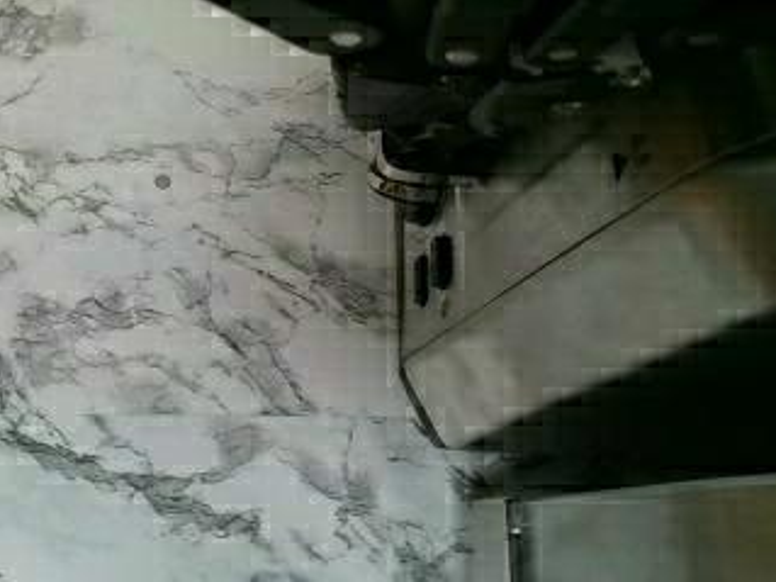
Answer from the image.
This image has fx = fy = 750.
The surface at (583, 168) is 0.13m above the counter.
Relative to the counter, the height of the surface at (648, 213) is 0.14m.
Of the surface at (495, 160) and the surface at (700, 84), the surface at (700, 84) is higher.
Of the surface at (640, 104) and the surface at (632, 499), the surface at (632, 499) is lower.
